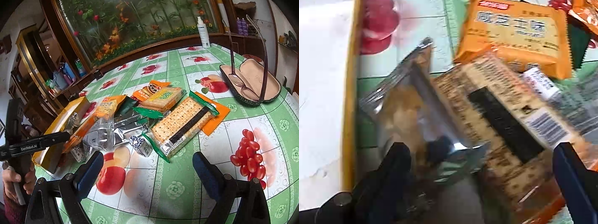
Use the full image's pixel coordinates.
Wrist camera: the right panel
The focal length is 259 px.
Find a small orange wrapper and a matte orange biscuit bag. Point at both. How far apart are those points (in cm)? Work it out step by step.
Small orange wrapper: at (594, 14), depth ≈ 27.0 cm
Matte orange biscuit bag: at (517, 34), depth ≈ 21.3 cm
Difference across the image ≈ 10.5 cm
Depth difference = 27.0 − 21.3 = 5.7 cm
Straight-line distance = √(difference across the image² + depth difference²) = √(10.5² + 5.7²) = 11.9 cm
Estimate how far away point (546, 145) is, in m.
0.14
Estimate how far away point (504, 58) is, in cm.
20.2
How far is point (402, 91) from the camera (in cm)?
13.7
